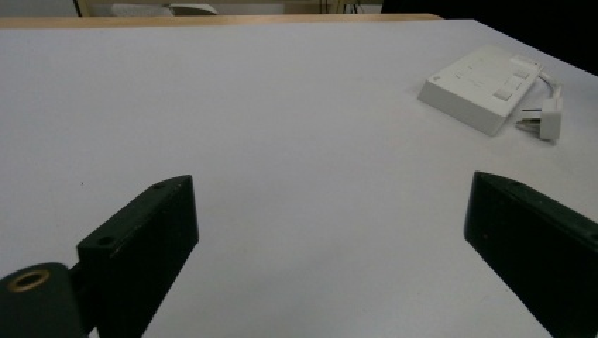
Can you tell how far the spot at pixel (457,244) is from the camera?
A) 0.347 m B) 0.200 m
B)

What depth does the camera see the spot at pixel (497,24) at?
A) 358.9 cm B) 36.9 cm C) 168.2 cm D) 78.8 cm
D)

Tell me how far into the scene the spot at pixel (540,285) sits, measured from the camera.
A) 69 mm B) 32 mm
A)

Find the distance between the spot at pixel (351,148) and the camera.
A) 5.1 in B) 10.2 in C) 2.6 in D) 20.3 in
B)

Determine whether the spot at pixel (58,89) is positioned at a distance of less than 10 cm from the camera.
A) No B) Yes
A)

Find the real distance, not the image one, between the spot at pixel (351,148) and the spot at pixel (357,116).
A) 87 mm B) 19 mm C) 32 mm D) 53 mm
D)

